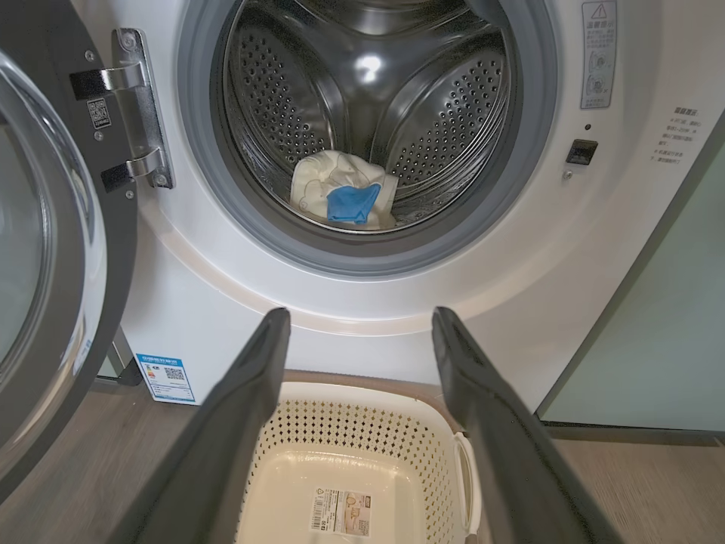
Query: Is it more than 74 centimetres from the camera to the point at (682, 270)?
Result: Nope
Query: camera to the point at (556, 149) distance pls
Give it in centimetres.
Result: 32.0 centimetres
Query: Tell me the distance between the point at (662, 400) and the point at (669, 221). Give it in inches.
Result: 12.6 inches
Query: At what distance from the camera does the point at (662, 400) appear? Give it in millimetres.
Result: 514 millimetres
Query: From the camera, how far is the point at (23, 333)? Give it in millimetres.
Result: 260 millimetres
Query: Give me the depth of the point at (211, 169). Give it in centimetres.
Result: 35.2 centimetres
